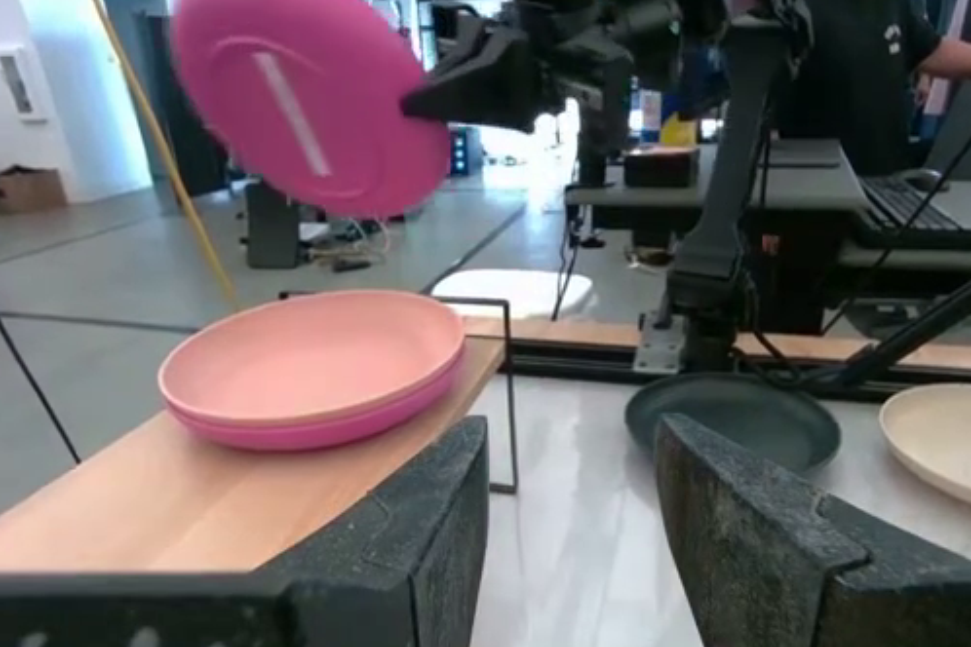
(1) After going 20 centimetres forward, am I still short of the carried plate at (305, 100)? Return a boolean.
Solution: true
(2) sideways + vertical offset from gripper axis to the carried plate at (305, 100)
Measure in centimetres.
Solution: left: 13.8 centimetres / up: 6.3 centimetres
